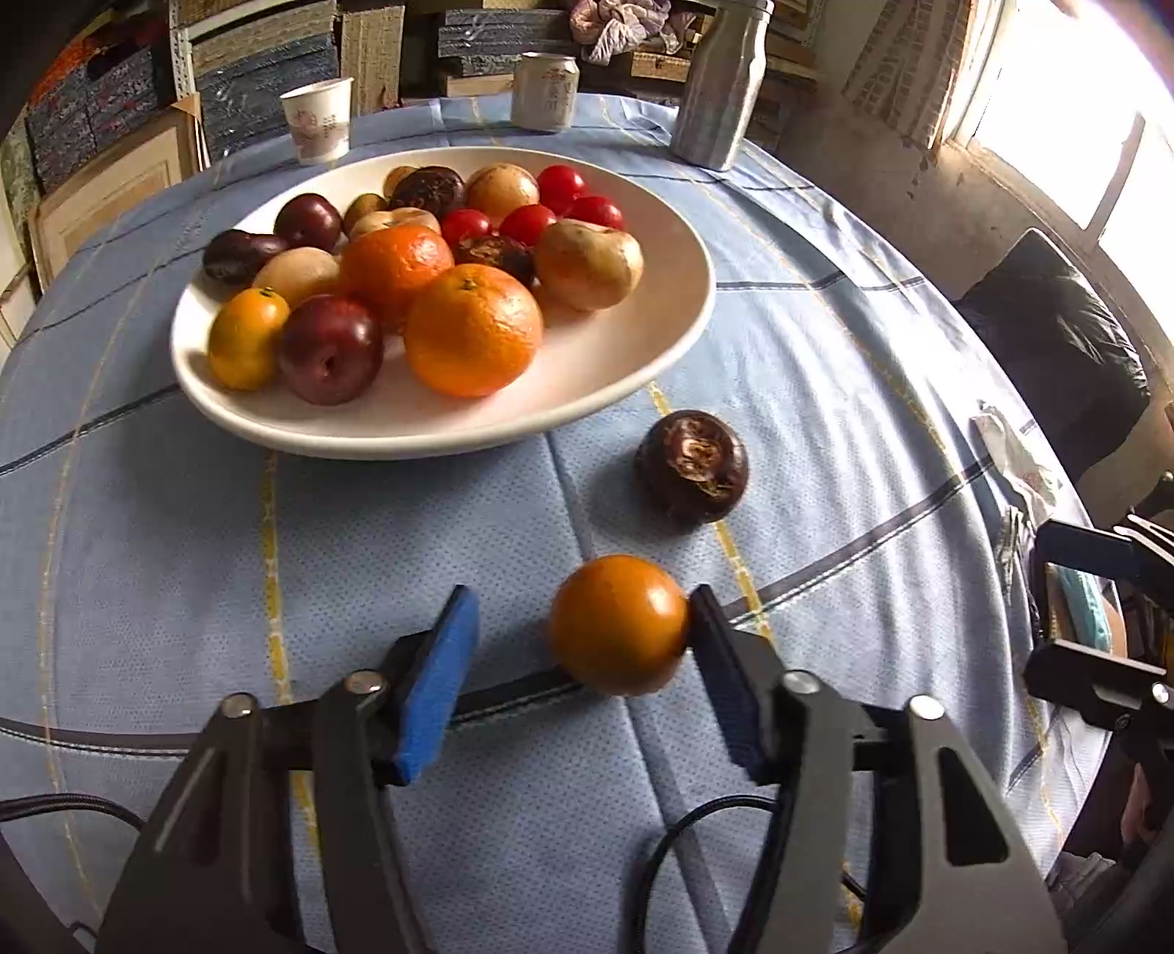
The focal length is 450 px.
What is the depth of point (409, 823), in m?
0.10
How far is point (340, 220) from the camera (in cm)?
18.6
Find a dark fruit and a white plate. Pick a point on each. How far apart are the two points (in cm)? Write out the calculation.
Dark fruit: pixel (695, 468), depth ~ 14.3 cm
White plate: pixel (593, 359), depth ~ 17.6 cm
Difference across the image ~ 5.5 cm
Depth difference = 17.6 - 14.3 = 3.3 cm
Distance = sqrt(difference across the image**2 + depth difference**2) = sqrt(5.5**2 + 3.3**2) = 6.4 cm
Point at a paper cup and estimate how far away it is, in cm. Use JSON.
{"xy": [332, 137], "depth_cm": 28.1}
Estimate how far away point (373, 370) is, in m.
0.14
